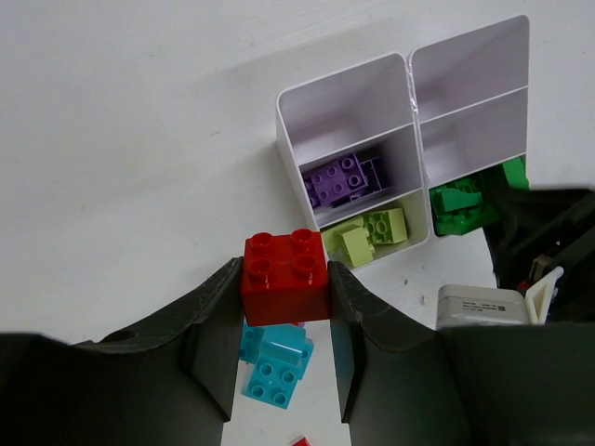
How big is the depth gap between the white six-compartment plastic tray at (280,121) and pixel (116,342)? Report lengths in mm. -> Behind pixel (116,342), at a greater camera distance, sits the white six-compartment plastic tray at (280,121), by 188 millimetres.
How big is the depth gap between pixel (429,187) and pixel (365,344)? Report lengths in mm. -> Behind pixel (365,344), at a greater camera distance, sits pixel (429,187), by 229 millimetres.
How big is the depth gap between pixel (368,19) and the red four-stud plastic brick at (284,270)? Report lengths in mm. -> Behind the red four-stud plastic brick at (284,270), at a greater camera distance, sits pixel (368,19), by 245 millimetres.
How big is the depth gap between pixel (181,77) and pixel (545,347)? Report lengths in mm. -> Behind pixel (545,347), at a greater camera distance, sits pixel (181,77), by 332 millimetres.
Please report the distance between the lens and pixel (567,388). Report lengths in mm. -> Looking through the camera, pixel (567,388) is about 30 millimetres away.
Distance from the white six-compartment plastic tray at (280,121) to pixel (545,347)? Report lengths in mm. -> The real-world distance between pixel (545,347) and the white six-compartment plastic tray at (280,121) is approximately 242 millimetres.
